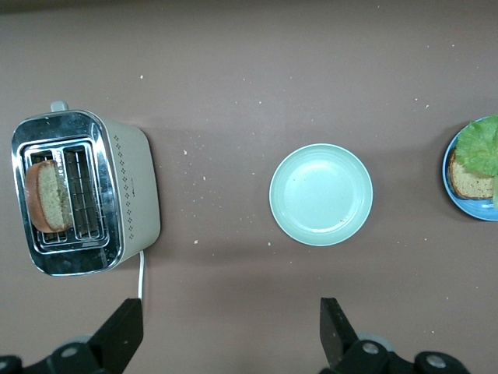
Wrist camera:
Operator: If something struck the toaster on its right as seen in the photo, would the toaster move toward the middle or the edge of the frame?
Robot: The edge.
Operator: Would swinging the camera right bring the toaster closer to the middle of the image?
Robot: No.
